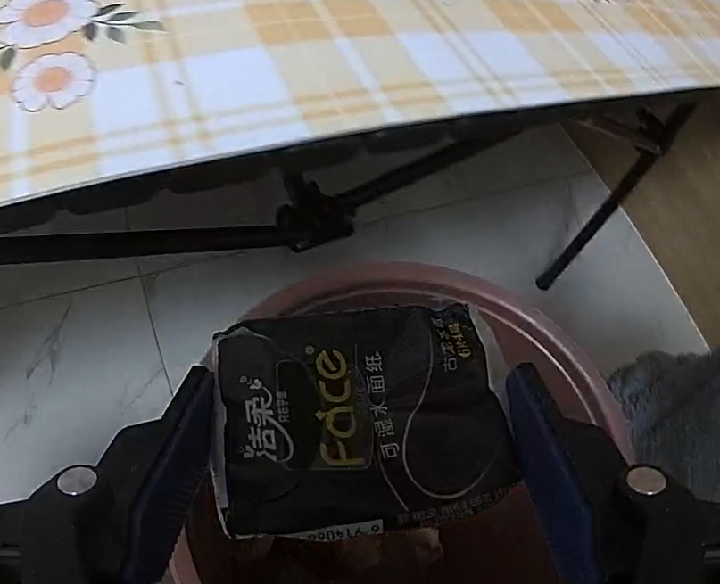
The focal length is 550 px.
<question>What depth would a depth sensor at the camera report for pixel column 99, row 505? No need to be exact.</question>
<answer>7 cm.</answer>
<question>Check the photo: how much farther is the round maroon bin at pixel column 579, row 378 than pixel column 611, row 490? No need to be exact.</question>
<answer>24 cm.</answer>
<question>Work out how far the black tissue pack at pixel column 356, row 431 is from the round maroon bin at pixel column 579, row 378. No need to be exact.</question>
<answer>24 cm.</answer>
<question>Depth difference? the plaid-clothed bench at pixel column 276, row 12 vs. the black tissue pack at pixel column 356, row 431. No need to be exact.</question>
<answer>6 cm.</answer>
<question>Which lies at a shorter distance from the camera: pixel column 281, row 82 or pixel column 432, row 361?</question>
<answer>Pixel column 432, row 361.</answer>
<question>Checking: how far is pixel column 433, row 64 from my camera right now? No need to be exact.</question>
<answer>18 cm.</answer>
